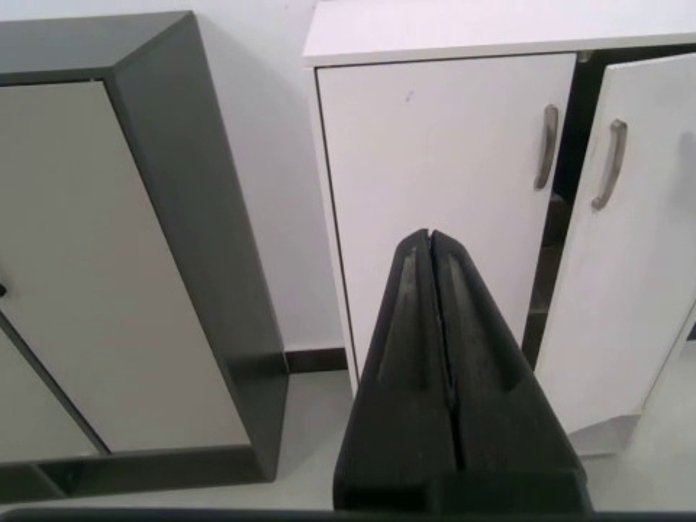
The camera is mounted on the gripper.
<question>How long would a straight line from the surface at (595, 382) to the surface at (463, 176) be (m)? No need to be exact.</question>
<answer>0.47 m</answer>
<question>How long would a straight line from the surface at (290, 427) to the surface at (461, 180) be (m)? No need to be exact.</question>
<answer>0.80 m</answer>
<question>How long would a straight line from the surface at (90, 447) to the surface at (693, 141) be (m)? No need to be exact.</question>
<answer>1.08 m</answer>
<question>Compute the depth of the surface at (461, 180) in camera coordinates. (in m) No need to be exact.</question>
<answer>0.57 m</answer>
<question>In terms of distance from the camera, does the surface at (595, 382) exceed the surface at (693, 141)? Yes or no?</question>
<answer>Yes</answer>
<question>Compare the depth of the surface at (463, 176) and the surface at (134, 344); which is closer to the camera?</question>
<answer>The surface at (463, 176)</answer>
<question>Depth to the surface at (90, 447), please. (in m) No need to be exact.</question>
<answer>0.94 m</answer>
